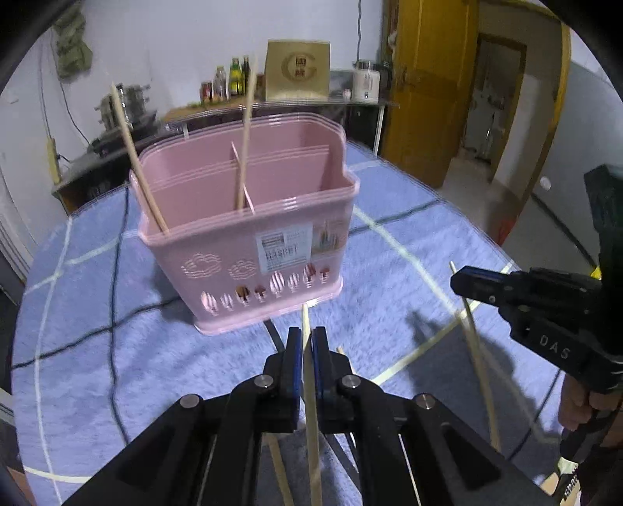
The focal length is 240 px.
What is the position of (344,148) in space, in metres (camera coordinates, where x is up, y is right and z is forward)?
(0.090, 0.026, 0.156)

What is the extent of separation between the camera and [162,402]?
0.145m

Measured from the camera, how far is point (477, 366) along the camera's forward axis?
17.1 cm

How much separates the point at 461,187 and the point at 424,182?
2.092ft

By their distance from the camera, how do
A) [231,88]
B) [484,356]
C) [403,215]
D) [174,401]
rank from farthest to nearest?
[231,88] > [403,215] > [484,356] > [174,401]

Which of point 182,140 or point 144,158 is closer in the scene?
point 144,158

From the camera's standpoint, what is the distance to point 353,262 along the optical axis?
24.9 cm

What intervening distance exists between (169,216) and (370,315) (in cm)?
18.4

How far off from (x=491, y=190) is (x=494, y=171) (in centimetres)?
38.5

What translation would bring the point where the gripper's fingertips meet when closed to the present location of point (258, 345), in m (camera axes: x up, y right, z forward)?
(-0.025, -0.041, 0.056)

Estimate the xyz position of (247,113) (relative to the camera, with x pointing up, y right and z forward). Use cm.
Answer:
(9.8, -3.7, 12.0)

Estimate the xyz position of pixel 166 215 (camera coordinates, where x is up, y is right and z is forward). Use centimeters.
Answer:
(4.0, -10.1, 14.5)

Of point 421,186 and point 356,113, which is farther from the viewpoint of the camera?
point 356,113

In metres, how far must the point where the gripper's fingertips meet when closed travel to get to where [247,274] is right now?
0.064

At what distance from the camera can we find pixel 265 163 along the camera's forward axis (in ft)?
0.505

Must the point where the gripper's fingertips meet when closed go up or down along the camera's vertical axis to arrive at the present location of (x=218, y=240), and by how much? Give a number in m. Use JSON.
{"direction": "up", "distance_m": 0.053}

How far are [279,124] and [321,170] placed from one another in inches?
2.33

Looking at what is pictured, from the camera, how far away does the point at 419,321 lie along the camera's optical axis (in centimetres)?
20.4

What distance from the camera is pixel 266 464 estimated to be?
0.412 feet

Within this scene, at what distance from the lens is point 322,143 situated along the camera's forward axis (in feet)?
0.571

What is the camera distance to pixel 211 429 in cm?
6.3

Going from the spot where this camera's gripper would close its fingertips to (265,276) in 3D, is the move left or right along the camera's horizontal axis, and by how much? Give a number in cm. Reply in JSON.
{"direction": "left", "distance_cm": 3.1}

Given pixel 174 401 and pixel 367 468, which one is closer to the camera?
pixel 367 468

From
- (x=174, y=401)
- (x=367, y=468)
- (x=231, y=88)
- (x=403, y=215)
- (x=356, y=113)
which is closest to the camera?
(x=367, y=468)

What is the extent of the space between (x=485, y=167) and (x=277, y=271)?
385.6cm

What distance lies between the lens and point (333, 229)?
0.540 feet

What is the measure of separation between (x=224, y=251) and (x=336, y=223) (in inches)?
3.02
